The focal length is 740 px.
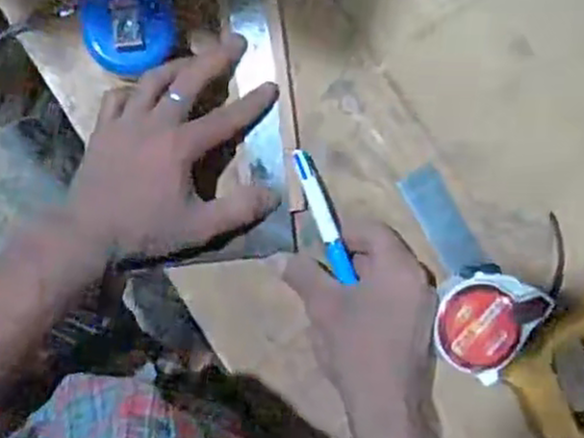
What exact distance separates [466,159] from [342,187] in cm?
9.3

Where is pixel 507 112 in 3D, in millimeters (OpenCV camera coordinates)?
(154, -78, 544)

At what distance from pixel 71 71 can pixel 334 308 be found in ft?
0.81

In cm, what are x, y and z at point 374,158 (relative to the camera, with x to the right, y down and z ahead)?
(5.8, -4.4, 53.4)

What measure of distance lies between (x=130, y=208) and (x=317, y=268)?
130 mm

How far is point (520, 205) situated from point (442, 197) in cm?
5.6

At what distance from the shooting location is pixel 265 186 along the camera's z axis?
51.8 centimetres

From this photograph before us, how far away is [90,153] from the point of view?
1.656 ft

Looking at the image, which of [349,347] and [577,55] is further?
[577,55]

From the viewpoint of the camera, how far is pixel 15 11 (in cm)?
50.4

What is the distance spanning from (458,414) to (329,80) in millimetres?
251

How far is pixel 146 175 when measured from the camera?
1.569 ft

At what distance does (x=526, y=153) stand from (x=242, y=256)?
0.714 feet

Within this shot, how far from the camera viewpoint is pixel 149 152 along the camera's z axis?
48.0cm

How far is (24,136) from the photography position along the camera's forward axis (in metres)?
1.30

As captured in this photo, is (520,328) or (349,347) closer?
(349,347)

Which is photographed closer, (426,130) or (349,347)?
(349,347)

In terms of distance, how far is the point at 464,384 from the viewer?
54.0 cm

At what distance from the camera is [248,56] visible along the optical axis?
0.51 metres

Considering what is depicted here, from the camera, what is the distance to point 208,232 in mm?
482

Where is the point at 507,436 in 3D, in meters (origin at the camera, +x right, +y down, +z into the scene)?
(0.151, 0.153, 0.552)
